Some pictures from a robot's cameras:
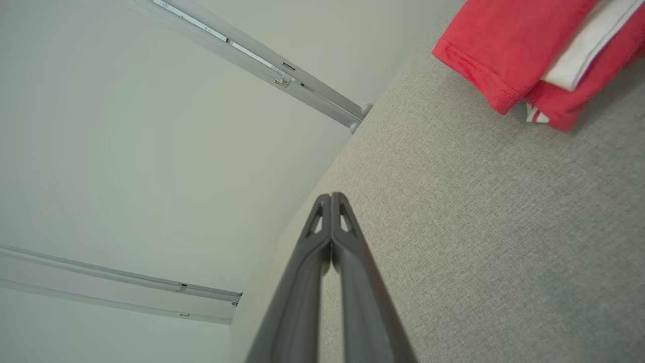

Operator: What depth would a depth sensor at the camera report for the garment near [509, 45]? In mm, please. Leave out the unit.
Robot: 180
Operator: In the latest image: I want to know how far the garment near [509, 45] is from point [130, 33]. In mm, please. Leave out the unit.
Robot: 665
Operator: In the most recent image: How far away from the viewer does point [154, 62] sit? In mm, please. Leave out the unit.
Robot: 537
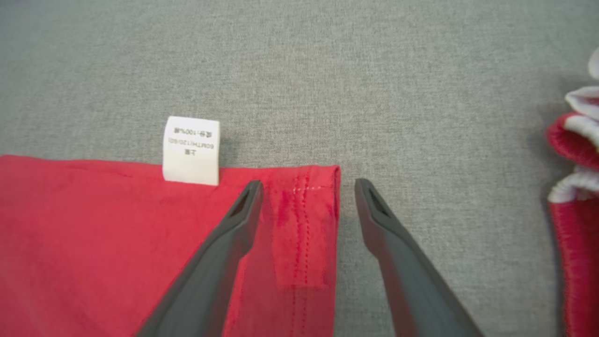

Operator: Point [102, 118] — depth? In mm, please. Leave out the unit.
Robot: 136
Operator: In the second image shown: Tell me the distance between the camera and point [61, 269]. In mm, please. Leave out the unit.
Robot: 112
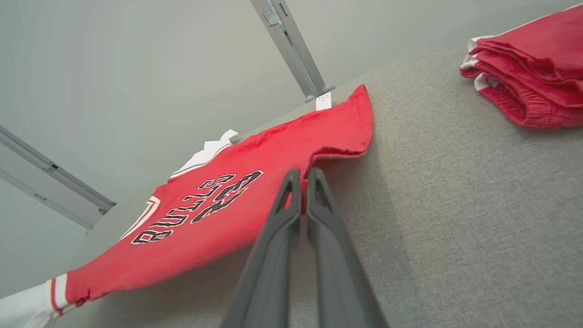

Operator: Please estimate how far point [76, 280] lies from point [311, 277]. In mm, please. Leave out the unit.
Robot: 253
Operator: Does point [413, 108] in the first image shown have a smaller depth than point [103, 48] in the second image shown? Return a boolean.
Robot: false
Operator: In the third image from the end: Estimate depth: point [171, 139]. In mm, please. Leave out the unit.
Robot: 641
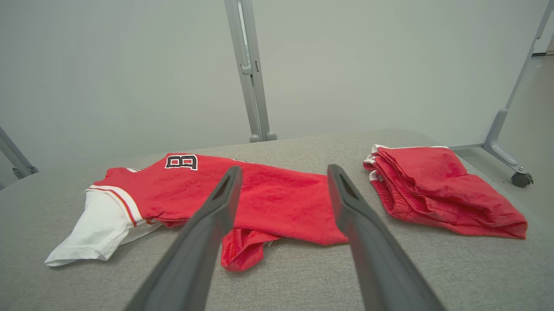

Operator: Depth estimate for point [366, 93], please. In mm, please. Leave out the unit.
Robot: 696
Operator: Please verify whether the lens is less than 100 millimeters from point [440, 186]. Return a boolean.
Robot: false
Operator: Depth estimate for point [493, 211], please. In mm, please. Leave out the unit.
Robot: 241
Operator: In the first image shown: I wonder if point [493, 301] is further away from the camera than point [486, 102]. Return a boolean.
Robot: false
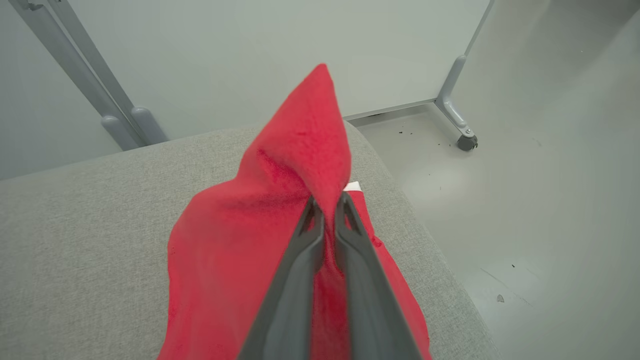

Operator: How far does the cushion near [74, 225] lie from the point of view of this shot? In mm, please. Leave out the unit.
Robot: 253
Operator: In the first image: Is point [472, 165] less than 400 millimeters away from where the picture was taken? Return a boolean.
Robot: true
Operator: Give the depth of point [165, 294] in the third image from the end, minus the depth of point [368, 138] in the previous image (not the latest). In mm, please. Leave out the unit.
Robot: -170
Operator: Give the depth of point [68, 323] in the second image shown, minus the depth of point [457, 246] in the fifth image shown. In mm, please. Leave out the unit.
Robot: -559
